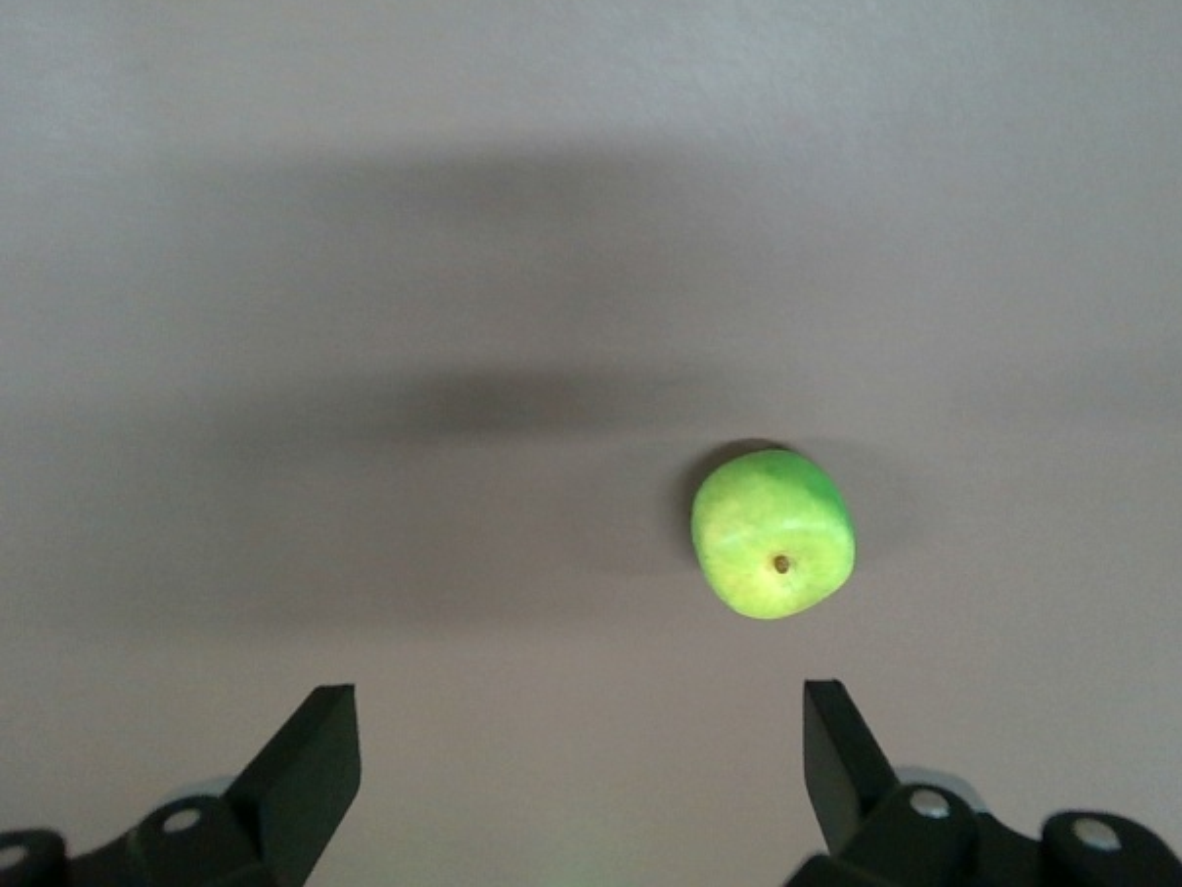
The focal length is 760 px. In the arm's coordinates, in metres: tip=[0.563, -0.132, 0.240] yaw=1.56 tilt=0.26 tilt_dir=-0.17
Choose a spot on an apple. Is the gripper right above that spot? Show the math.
Apple: pixel (772, 525)
Where the gripper would land: (623, 365)
Gap right in the picture: about 0.070 m
Gap up in the picture: about -0.059 m
Picture right, in the arm's axes = (cos(yaw), sin(yaw)) = (cos(1.56), sin(1.56)) = (0.011, 1.000)
Picture up, in the arm's axes = (-sin(yaw), cos(yaw)) = (-1.000, 0.011)
Move = gap right * picture right + gap up * picture up = 0.070 * (0.011, 1.000) + (-0.059) * (-1.000, 0.011) = (0.060, 0.069) m
Goal = tip + move = (0.563, -0.132) + (0.060, 0.069) = (0.623, -0.063) m
Length of the move = sqrt(0.060^2 + 0.069^2) = 0.091 m
Lined up (within 0.02 m)? 0.091 >= 0.02, so no
